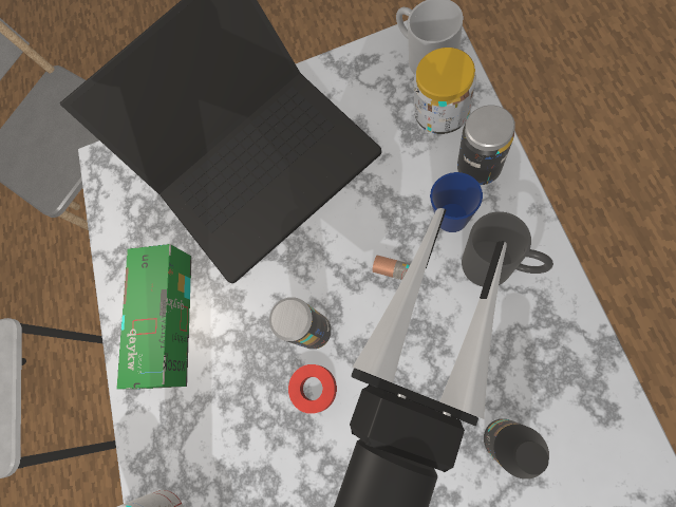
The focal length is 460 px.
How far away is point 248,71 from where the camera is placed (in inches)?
29.21

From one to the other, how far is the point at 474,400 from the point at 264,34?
2.129ft

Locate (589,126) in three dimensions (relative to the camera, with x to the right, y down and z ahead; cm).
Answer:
(90.1, -45.5, 167.1)

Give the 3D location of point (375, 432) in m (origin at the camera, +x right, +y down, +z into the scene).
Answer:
(0.022, 0.104, 0.267)

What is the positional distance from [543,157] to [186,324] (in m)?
1.442

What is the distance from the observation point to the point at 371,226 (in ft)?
2.305

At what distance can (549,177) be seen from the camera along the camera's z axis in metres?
1.645

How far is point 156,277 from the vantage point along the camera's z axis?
2.177 ft

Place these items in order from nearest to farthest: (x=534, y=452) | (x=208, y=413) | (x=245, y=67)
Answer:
(x=534, y=452) → (x=208, y=413) → (x=245, y=67)

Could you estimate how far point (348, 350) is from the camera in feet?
2.158

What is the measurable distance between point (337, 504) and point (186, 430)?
0.462 m

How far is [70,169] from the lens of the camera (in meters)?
1.446

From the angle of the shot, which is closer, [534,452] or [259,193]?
[534,452]

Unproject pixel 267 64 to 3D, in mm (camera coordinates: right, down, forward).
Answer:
(-116, -309, 752)

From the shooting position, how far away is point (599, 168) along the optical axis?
1.624 m

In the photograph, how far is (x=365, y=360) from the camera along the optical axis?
11.18 inches

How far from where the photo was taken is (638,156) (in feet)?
5.289

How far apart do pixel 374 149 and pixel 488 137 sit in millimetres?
194

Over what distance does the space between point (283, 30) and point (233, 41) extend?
1.478 metres

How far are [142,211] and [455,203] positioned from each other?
1.702 ft

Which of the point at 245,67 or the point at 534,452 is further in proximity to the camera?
the point at 245,67

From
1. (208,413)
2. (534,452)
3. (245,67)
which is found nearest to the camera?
(534,452)
